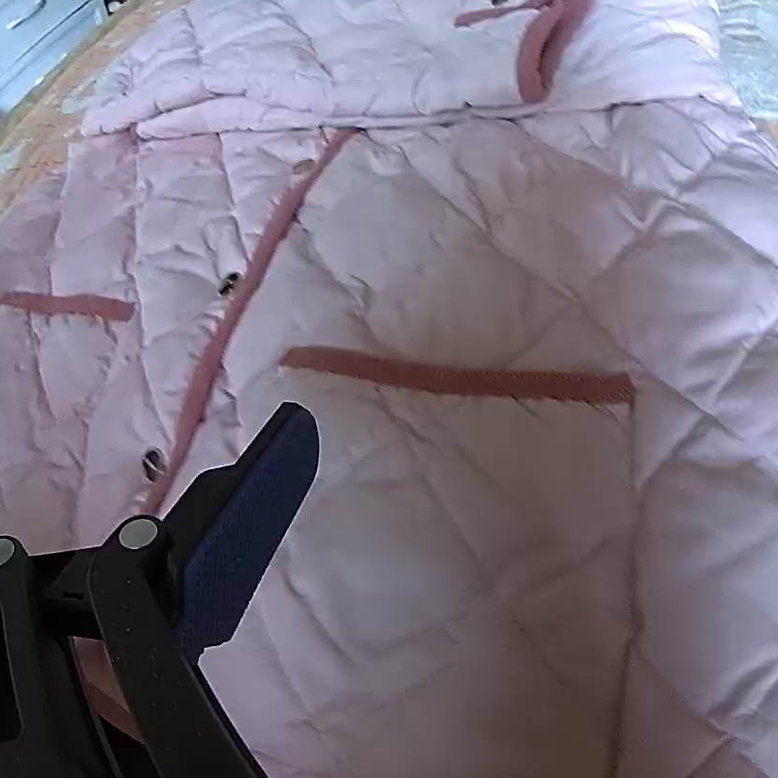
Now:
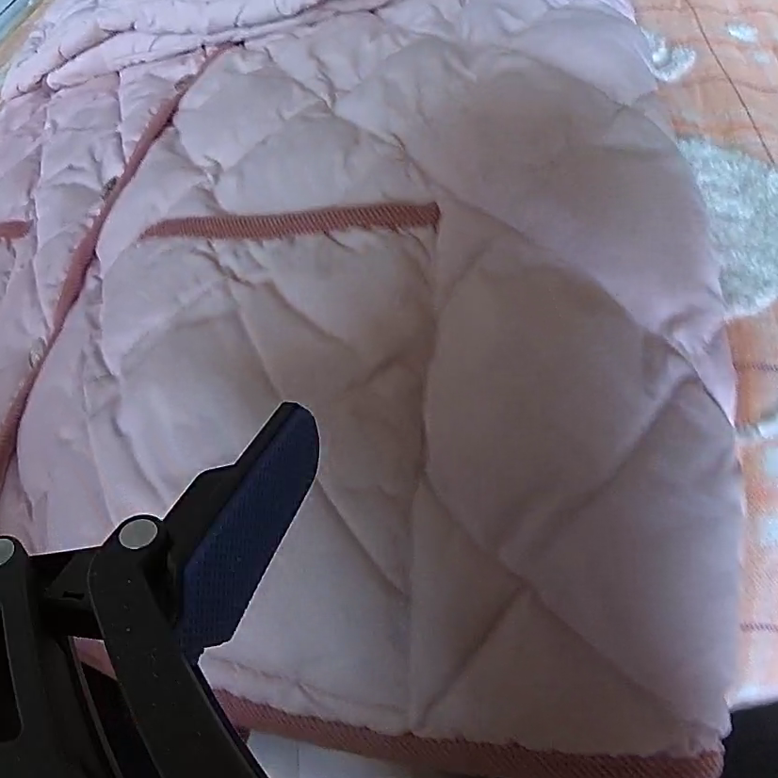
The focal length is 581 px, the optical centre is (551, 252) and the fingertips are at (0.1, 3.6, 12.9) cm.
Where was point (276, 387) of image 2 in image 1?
[481, 560]
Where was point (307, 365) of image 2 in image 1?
[515, 542]
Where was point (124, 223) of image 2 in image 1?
[259, 338]
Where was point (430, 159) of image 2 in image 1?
[616, 325]
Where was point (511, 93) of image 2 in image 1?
[692, 260]
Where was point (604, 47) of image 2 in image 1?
[777, 218]
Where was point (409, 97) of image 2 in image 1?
[582, 246]
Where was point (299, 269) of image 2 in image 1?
[490, 437]
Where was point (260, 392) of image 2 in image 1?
[465, 563]
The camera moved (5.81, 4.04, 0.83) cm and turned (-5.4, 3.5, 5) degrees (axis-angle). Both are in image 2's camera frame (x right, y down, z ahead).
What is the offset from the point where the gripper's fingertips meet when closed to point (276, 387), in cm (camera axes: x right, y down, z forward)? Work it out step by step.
Same point in image 1: (481, 560)
Lens distortion: too large to triangulate
Depth ~ 15.4 cm
Right of the camera ~ -8.1 cm
Down from the camera ~ 4.0 cm
From the fingertips = (right, down, depth) - fingertips = (-8.1, 4.0, 15.4) - (0.1, 3.6, 12.9) = (-8.2, 0.4, 2.5) cm
Would closing now pinch that exact spot? no
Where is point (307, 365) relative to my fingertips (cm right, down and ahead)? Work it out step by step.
Same point in image 1: (515, 542)
Lens distortion: too large to triangulate
Depth ~ 15.9 cm
Right of the camera ~ -7.2 cm
Down from the camera ~ 3.4 cm
From the fingertips = (right, down, depth) - fingertips = (-7.2, 3.4, 15.9) - (0.1, 3.6, 12.9) = (-7.3, -0.2, 3.0) cm
Would closing now pinch that exact spot? no
